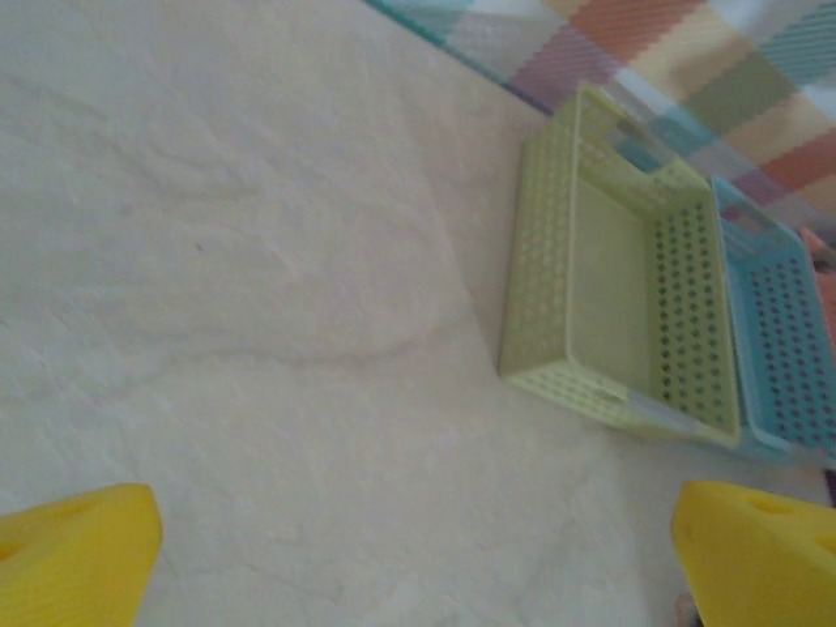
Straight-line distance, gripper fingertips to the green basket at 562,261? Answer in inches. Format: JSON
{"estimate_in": 12.9}
